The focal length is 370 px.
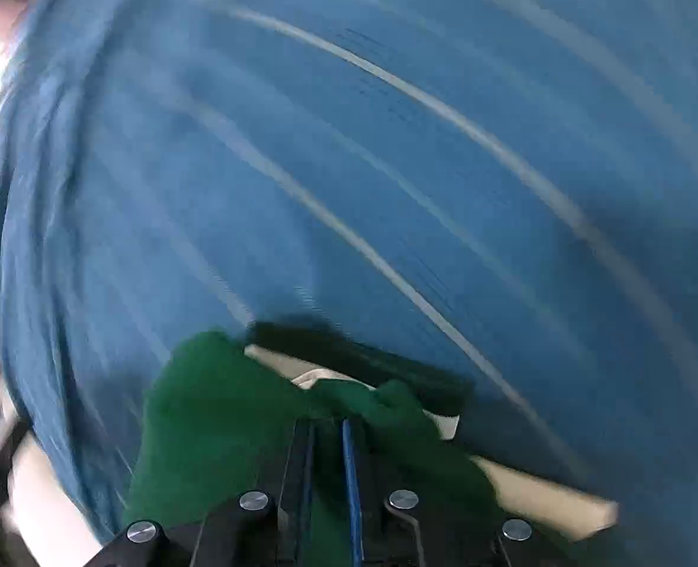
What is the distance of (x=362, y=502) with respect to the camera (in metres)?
0.07

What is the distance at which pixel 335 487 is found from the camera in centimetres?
10.5

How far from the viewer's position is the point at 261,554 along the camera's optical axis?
58 millimetres

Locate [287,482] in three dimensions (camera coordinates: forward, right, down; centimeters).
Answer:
(7.9, -1.5, 4.9)

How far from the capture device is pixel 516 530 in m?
0.06

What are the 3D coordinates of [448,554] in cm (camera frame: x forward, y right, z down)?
(5.3, 2.0, 5.0)

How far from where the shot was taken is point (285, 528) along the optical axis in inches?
2.53

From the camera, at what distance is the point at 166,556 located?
2.09 inches

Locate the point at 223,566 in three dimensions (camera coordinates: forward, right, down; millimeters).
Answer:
(48, -22, 50)

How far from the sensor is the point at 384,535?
6.3 centimetres

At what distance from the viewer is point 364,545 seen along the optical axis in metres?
0.06

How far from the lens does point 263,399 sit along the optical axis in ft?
0.44
